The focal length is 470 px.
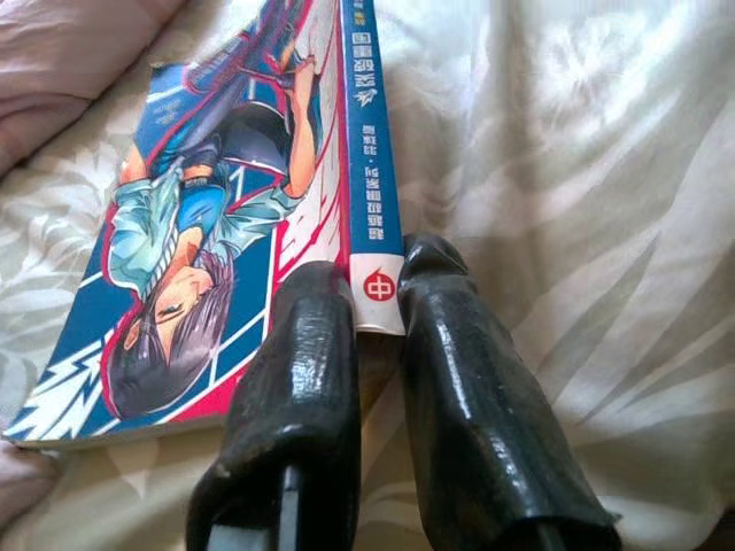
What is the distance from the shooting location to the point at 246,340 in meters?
0.14

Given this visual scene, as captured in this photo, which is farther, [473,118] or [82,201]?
[82,201]

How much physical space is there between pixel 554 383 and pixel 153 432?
0.12 meters

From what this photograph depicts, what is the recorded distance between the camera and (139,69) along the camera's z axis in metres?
0.31

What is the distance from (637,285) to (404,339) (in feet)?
0.24

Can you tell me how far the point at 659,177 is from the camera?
12.7 cm

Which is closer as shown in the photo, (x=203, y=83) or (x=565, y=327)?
(x=565, y=327)

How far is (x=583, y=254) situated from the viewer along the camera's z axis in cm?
12.5

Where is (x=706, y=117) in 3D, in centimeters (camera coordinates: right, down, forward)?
(9.9, -4.5, 13.1)

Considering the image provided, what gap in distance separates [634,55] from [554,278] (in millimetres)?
88

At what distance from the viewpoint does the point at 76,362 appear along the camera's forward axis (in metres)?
0.17

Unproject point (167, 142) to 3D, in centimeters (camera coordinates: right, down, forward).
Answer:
(-9.7, -6.4, 22.6)

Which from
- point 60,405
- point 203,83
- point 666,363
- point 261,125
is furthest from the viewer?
point 203,83

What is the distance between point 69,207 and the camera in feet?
0.77

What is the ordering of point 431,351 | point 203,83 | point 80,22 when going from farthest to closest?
1. point 80,22
2. point 203,83
3. point 431,351

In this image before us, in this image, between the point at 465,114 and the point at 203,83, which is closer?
the point at 465,114

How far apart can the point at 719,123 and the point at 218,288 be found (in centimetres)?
16.3

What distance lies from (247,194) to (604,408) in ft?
0.46

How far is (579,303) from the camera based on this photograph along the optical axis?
12.0 cm

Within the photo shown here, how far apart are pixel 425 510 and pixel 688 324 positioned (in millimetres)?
85

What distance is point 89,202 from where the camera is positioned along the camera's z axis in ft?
0.76

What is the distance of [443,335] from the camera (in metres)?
0.07

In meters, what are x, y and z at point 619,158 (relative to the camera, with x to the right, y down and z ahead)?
(0.075, -0.033, 0.133)
